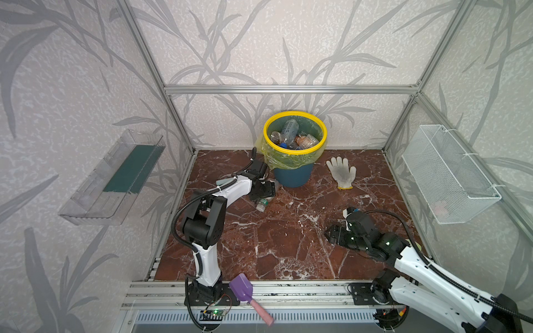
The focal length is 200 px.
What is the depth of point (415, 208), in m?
1.032
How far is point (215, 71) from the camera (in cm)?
92.6
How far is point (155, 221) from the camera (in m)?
0.932
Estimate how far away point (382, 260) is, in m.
0.557
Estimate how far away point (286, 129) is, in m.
0.937
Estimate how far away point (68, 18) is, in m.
0.556
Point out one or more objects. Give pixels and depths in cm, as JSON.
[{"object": "square clear bottle blue cap", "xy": [290, 128], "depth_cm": 93.7}, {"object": "brown coffee bottle", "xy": [306, 142], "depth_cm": 86.9}, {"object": "green circuit board with wires", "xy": [215, 312], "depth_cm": 72.0}, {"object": "purple scoop with pink handle", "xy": [239, 285], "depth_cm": 76.2}, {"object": "teal bin with yellow rim", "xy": [294, 178], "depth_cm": 110.5}, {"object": "yellow plastic bin liner", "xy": [274, 159], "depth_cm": 88.0}]
